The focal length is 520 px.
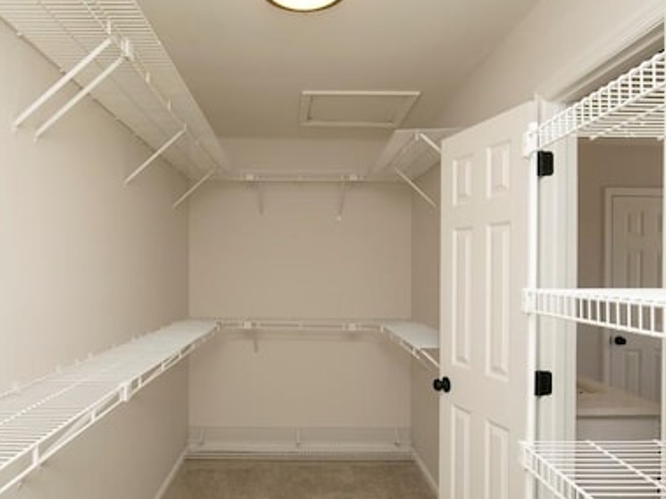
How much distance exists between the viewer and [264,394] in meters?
3.92

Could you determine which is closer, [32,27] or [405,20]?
[32,27]

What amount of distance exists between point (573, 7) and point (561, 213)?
0.70m

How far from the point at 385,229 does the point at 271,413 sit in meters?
1.66

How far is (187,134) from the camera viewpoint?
8.12 ft

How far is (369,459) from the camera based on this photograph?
381 centimetres

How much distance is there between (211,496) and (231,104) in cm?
240

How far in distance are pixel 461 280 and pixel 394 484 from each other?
1.78 meters

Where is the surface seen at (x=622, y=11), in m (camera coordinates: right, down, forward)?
(0.84, -0.69, 1.61)

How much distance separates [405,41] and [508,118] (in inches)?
25.3

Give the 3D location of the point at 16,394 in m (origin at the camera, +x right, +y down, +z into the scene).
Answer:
(-0.93, 0.43, 1.45)

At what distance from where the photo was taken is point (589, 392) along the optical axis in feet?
7.83

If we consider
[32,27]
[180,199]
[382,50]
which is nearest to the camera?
[32,27]

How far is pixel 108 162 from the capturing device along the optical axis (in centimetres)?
220

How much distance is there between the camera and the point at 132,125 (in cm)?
236

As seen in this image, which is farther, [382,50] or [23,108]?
[382,50]

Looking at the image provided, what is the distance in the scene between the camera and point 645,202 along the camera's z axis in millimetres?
3649

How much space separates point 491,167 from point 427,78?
90 cm

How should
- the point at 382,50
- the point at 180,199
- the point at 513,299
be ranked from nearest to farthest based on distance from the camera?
the point at 513,299, the point at 382,50, the point at 180,199

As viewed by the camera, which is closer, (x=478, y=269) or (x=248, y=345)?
(x=478, y=269)

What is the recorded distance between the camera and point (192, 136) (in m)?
2.53

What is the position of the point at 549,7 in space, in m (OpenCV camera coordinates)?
(0.79, -0.89, 2.01)

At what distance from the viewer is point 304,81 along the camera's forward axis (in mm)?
2791
